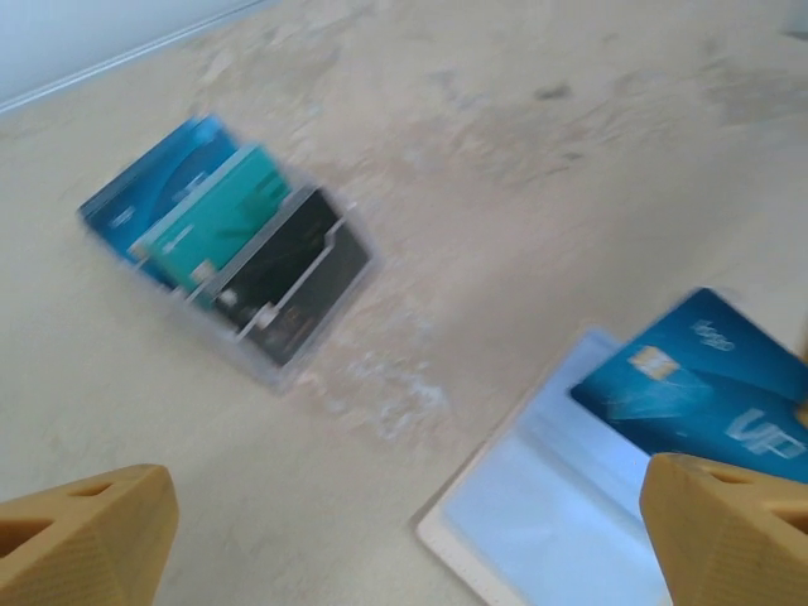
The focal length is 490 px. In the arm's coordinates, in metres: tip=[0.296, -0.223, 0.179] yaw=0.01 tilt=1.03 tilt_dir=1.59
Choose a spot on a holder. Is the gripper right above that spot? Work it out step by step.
Holder: at (568, 516)
Where the gripper would land: (404, 562)
Error right in the image ≈ 0.079 m
Error up in the image ≈ 0.018 m
Image right, in the arm's axes = (cos(yaw), sin(yaw)) = (cos(0.01), sin(0.01)) = (1.000, 0.010)
Image up, in the arm's axes = (-sin(yaw), cos(yaw)) = (-0.010, 1.000)
Move = error right * image right + error up * image up = 0.079 * (1.000, 0.010) + 0.018 * (-0.010, 1.000) = (0.079, 0.019) m
Target = tip + move = (0.296, -0.223) + (0.079, 0.019) = (0.375, -0.204) m
Distance to move = sqrt(0.079^2 + 0.019^2) = 0.081 m
Lined up (within 0.02 m)? 0.081 >= 0.02, so no
